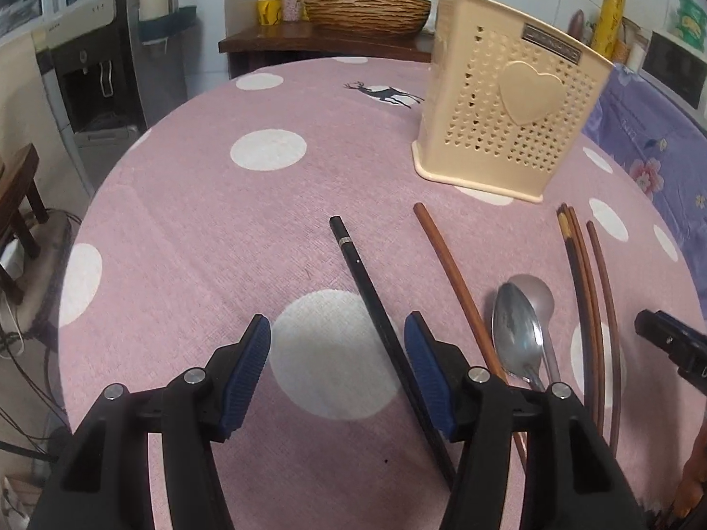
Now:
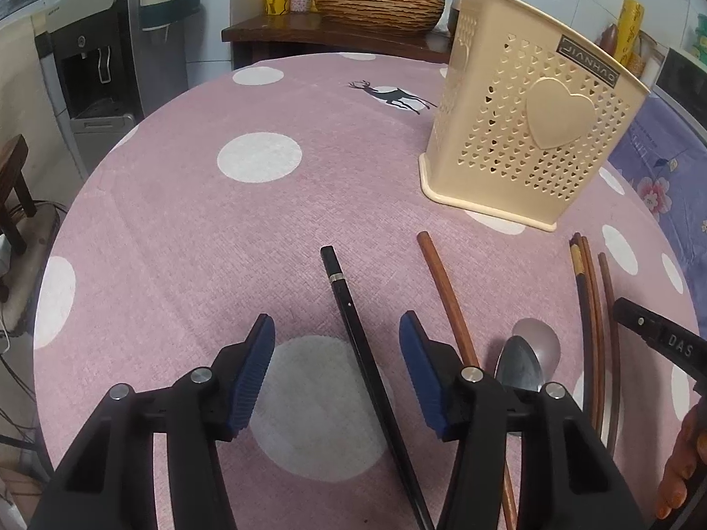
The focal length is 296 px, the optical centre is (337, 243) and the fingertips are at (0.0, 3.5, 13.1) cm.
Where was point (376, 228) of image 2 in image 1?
[377, 203]
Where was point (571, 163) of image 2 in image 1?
[548, 136]
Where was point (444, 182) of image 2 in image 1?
[435, 161]
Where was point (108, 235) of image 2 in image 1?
[131, 221]
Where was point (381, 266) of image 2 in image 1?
[383, 232]
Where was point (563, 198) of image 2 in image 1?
[545, 170]
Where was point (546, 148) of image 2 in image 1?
[523, 124]
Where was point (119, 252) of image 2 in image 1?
[144, 234]
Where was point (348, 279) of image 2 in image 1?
[355, 243]
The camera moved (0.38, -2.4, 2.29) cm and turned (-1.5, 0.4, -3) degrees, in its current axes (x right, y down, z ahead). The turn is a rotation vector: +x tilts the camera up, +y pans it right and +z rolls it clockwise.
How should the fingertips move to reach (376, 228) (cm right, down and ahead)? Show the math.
In image 1: (377, 203)
Lens distortion: small
Corrected for the turn = (377, 203) rotated by (1.5, -0.4, 3) degrees = (377, 197)
Disparity in y = 197 - 228 = -31 px
Pixels from centre = 197 - 243 = -46 px
Depth = (focal length * move down - pixels from centre * move ahead) / disparity = (296 * (-2.4) - (-46) * 2.29) / (-31) = (-710.4 - (-105.34)) / (-31) = -605.06 / (-31) = 19.5 cm
Right of the camera = (x - centre x) * depth / focal length = (376 - 337) * 19.5 / 296 = 2.6 cm
Down from the camera = (y - centre y) * depth / focal length = (228 - 243) * 19.5 / 296 = -1.0 cm
Offset = (right, down, depth) - fingertips = (2.6, -1.0, 19.5) - (0.0, 3.5, 13.1) = (2.6, -4.5, 6.4) cm
Between the fingers? no
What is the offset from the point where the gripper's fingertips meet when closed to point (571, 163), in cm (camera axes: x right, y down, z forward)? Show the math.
In image 1: (548, 136)
Lens distortion: too large to triangulate
Depth by eye: about 15.9 cm
Right of the camera: about 17.0 cm
Down from the camera: about -5.8 cm
Offset = (right, down, depth) - fingertips = (17.0, -5.8, 15.9) - (0.0, 3.5, 13.1) = (17.0, -9.3, 2.8) cm
Between the fingers? no
